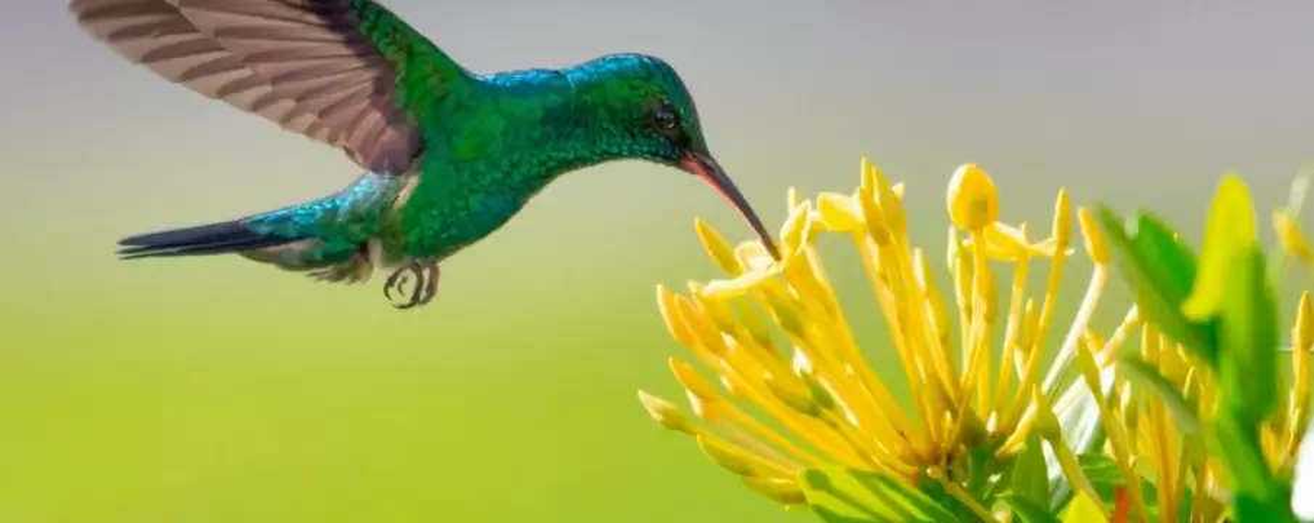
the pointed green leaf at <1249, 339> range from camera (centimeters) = 29.3
